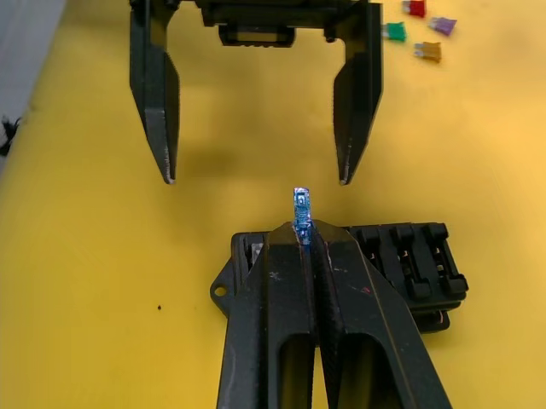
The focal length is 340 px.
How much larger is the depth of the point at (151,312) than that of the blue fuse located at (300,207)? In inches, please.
By about 1.7in.
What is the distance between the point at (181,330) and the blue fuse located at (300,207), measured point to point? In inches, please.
Close to 3.2in.
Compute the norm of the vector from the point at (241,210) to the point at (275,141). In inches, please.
That's roughly 1.9in.
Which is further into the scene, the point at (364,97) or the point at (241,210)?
It would be the point at (241,210).
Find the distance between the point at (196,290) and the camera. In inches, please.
The point at (196,290) sits about 5.8in away.
